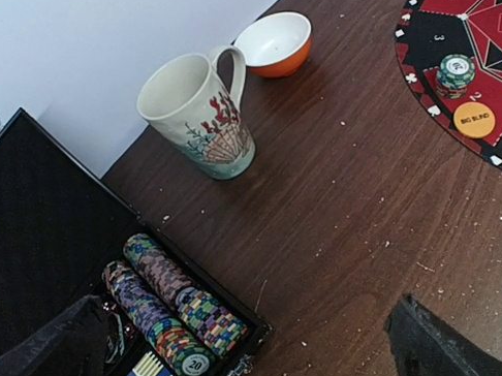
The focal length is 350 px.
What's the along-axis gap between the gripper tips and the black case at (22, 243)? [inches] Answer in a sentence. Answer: The forward offset of the black case at (22, 243) from the gripper's fingertips along the gripper's pointing direction is 8.0 inches.
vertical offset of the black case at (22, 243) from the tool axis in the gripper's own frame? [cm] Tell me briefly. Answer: Move the gripper 17.4 centimeters down.
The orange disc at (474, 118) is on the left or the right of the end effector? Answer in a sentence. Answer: From the hand's current position, the orange disc at (474, 118) is to the right.
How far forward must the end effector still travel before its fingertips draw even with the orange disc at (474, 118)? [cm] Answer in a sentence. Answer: The remaining forward travel before the fingers are even with the orange disc at (474, 118) is 24.8 centimeters.
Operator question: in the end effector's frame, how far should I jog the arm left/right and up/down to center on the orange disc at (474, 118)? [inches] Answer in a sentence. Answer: It's 9.8 inches right and 1.0 inches down in the gripper's frame.
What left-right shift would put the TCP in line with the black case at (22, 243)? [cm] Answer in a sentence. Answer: Seen from the wrist camera, the black case at (22, 243) is offset from the fingertips by 27.8 centimeters left.
